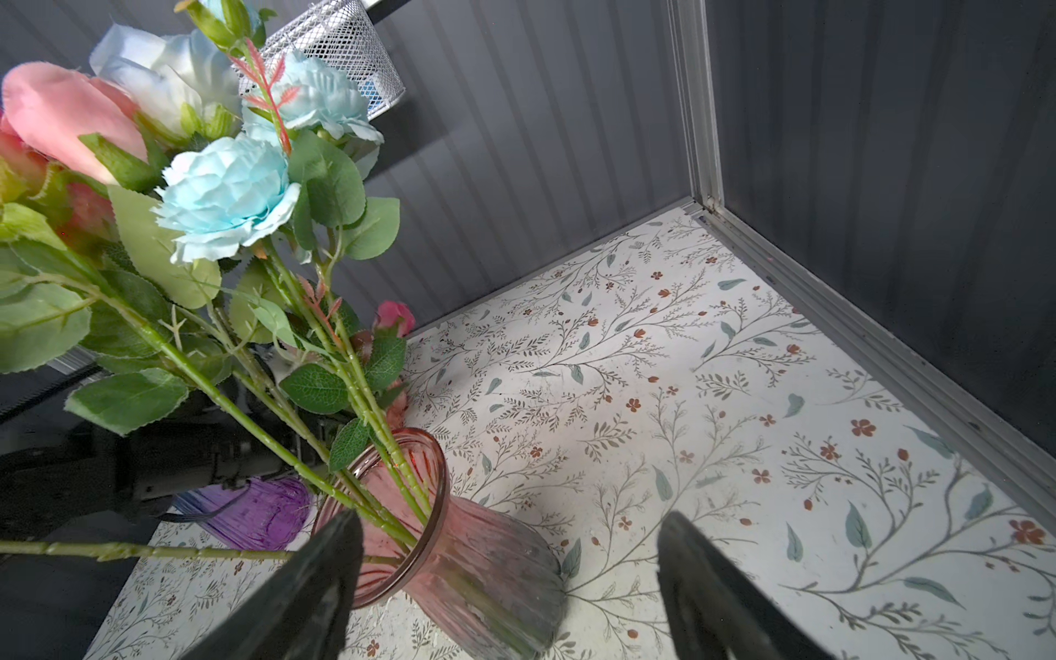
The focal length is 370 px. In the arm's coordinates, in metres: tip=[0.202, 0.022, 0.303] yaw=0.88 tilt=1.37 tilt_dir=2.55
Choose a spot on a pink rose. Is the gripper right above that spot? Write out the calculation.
Pink rose: at (89, 104)
Spot straight below the gripper: below the picture
Gap right in the picture ≈ -0.167 m
Gap up in the picture ≈ 0.175 m
Picture right, in the arm's axes = (cos(yaw), sin(yaw)) = (cos(0.88), sin(0.88)) = (0.637, 0.771)
Picture up, in the arm's axes = (-sin(yaw), cos(yaw)) = (-0.771, 0.637)
Move = gap right · picture right + gap up · picture up = -0.167 · (0.637, 0.771) + 0.175 · (-0.771, 0.637) = (-0.241, -0.017) m
Goal = tip + move = (0.202, 0.022) + (-0.241, -0.017) = (-0.039, 0.005) m
Length of the move = √((-0.241)² + (-0.017)²) = 0.242 m
Lined up (within 0.02 m)? 0.242 ≥ 0.02, so no
